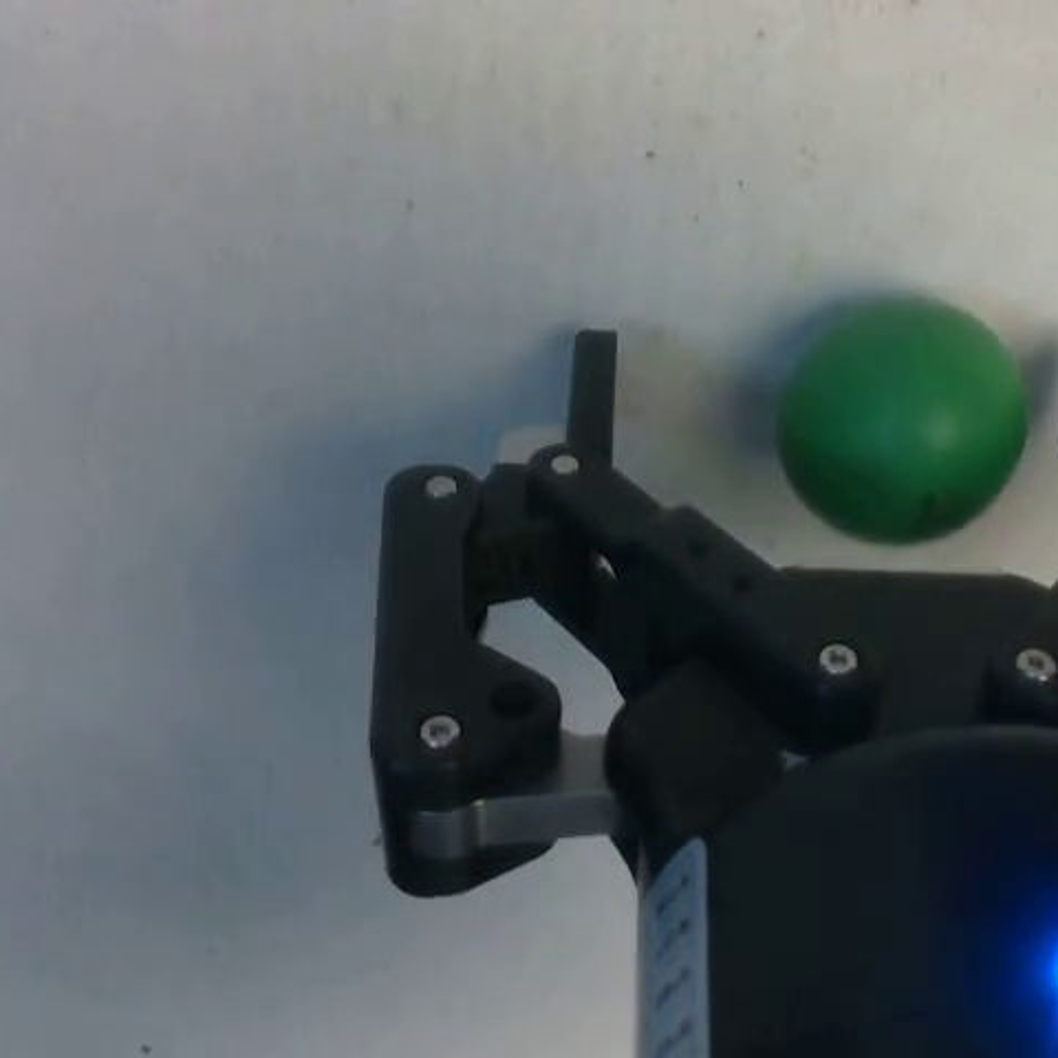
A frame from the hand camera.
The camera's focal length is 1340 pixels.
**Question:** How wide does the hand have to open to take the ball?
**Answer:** around 4.0 cm

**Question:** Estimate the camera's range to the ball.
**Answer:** around 21.7 cm

